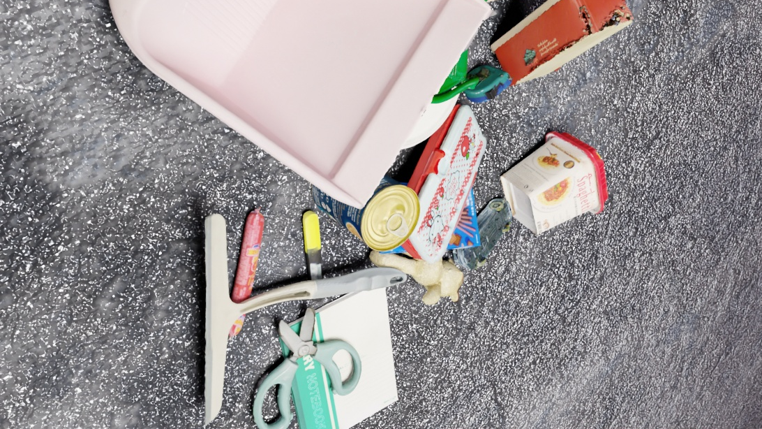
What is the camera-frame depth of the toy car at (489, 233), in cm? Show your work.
Opposite edges: (507, 201), (461, 267)
Actual size across the line of sight ≈ 11.5 cm
Size in the image = √((507 − 461)² + (267 − 201)²) = 80 px
Focal length ≈ 640 px
Depth = focal length × actual size / size in the image = 640 × 11.5 / 80 = 92.0 cm
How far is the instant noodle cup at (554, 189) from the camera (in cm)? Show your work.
Opposite edges: (504, 197), (602, 162)
Actual size across the line of sight ≈ 15.3 cm
Size in the image = √((602 − 504)² + (197 − 162)²) = 104 px
Depth = focal length × actual size / size in the image = 640 × 15.3 / 104 = 94.2 cm
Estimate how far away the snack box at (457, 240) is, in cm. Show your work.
Opposite edges: (381, 253), (472, 190)
Actual size across the line of sight ≈ 14.2 cm
Size in the image = √((472 − 381)² + (253 − 190)²) = 111 px
Depth = focal length × actual size / size in the image = 640 × 14.2 / 111 = 81.9 cm
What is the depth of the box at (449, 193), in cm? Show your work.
Opposite edges: (471, 108), (410, 255)
Actual size across the line of sight ≈ 19.5 cm
Size in the image = √((471 − 410)² + (255 − 108)²) = 159 px
Depth = focal length × actual size / size in the image = 640 × 19.5 / 159 = 78.5 cm
